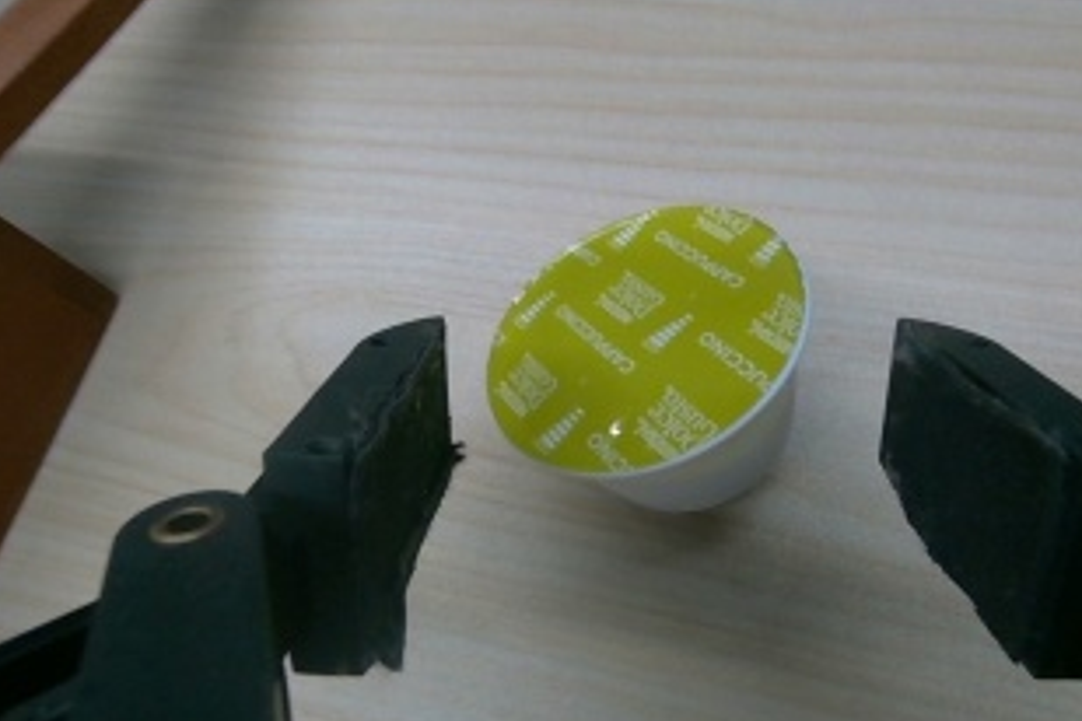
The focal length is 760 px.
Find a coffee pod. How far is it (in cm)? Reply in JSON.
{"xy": [656, 362], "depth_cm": 9.8}
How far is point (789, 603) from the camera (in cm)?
12.9
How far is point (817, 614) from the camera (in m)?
0.128
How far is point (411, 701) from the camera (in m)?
0.131
